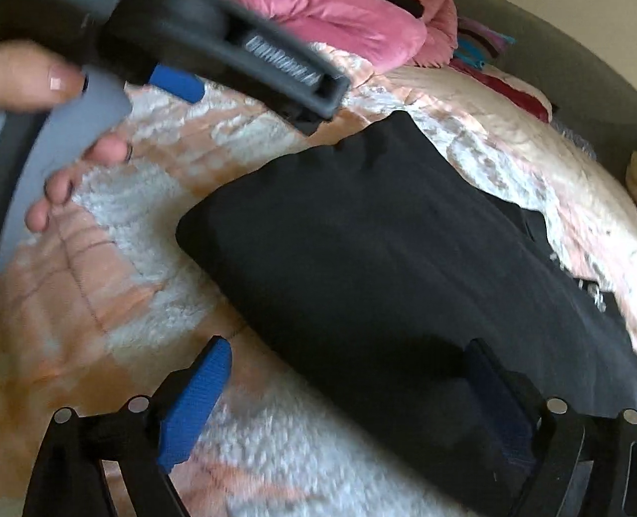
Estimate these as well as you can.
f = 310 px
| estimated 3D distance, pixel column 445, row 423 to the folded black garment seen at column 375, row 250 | 83 mm |
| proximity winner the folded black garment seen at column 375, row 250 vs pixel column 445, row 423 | pixel column 445, row 423 |
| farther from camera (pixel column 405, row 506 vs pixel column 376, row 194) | pixel column 376, row 194 |
